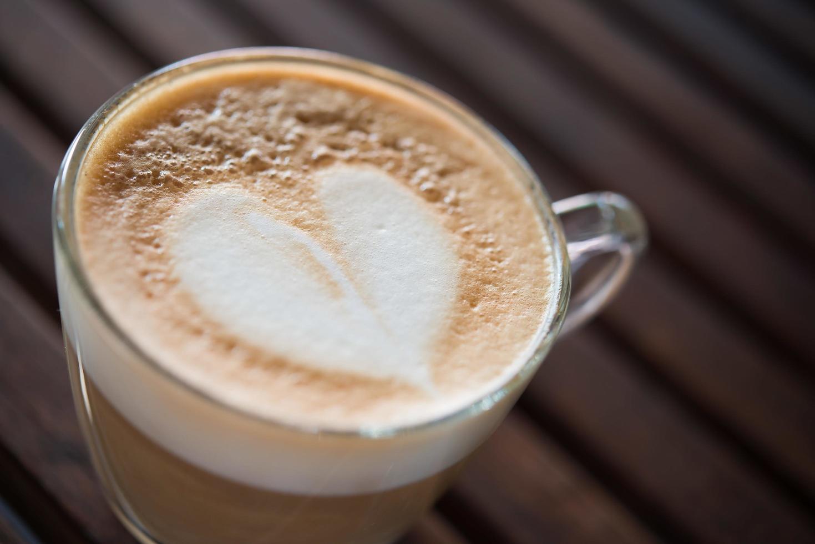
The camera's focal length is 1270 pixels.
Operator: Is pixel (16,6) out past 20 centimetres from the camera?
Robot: yes
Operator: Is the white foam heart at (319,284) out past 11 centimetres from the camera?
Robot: yes
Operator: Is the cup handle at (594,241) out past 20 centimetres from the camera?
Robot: yes
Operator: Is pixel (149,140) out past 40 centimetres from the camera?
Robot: no
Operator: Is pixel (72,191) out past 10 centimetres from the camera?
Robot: yes
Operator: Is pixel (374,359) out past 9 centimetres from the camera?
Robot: yes
